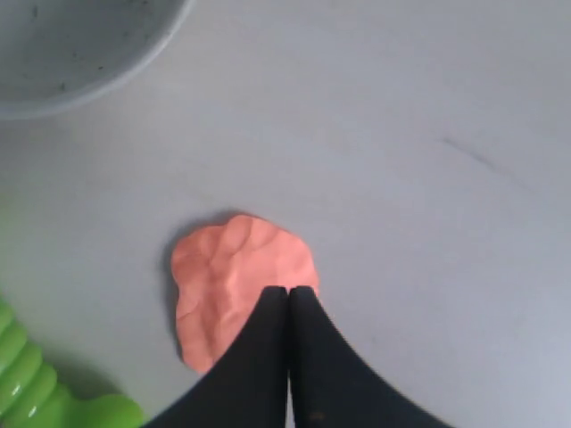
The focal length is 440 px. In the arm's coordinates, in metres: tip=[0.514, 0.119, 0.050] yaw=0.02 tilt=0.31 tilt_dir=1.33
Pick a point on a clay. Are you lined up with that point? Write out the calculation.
Clay: pixel (225, 263)
Going straight down, the gripper lands at: (272, 265)
Error right in the image ≈ -0.020 m
Error up in the image ≈ 0.001 m
Image right, in the arm's axes = (cos(yaw), sin(yaw)) = (cos(0.02), sin(0.02)) = (1.000, 0.020)
Image up, in the arm's axes = (-sin(yaw), cos(yaw)) = (-0.020, 1.000)
Move = error right × image right + error up × image up = -0.020 × (1.000, 0.020) + 0.001 × (-0.020, 1.000) = (-0.020, 0.001) m
Goal = tip + move = (0.514, 0.119) + (-0.020, 0.001) = (0.494, 0.120) m
Distance to move = √((-0.020)² + 0.001²) = 0.02002 m
Lined up (within 0.02 m)? 0.02002 ≥ 0.02, so no
